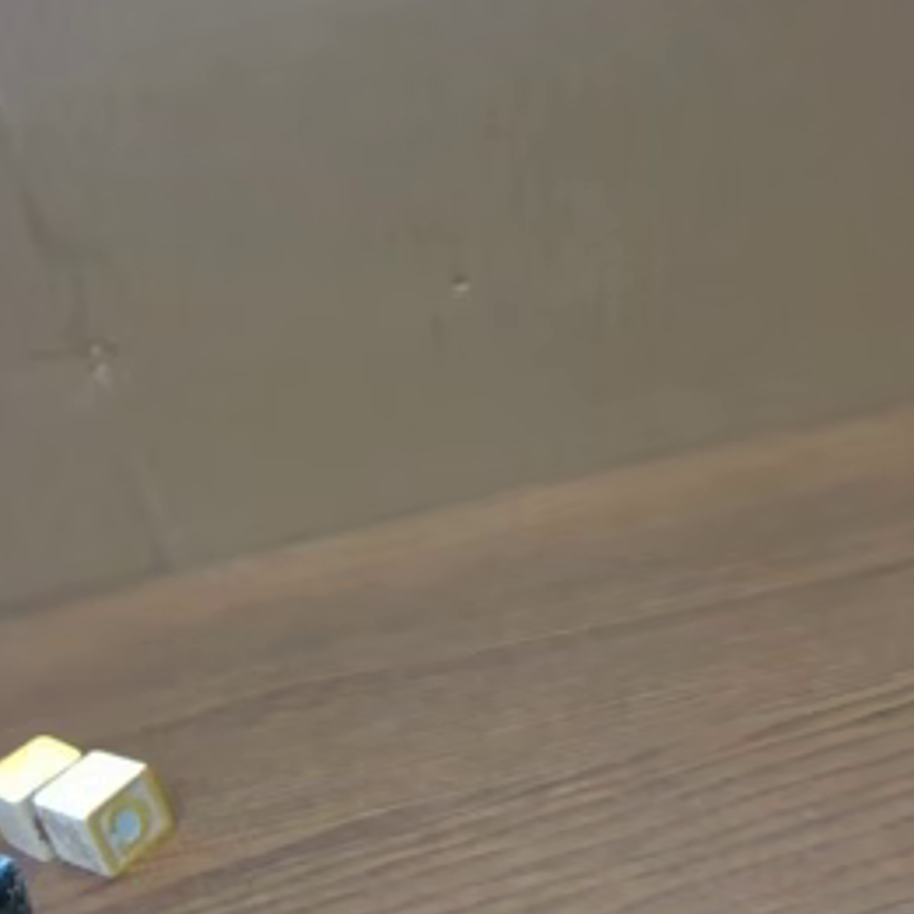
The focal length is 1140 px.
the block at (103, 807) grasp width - 4.2 cm
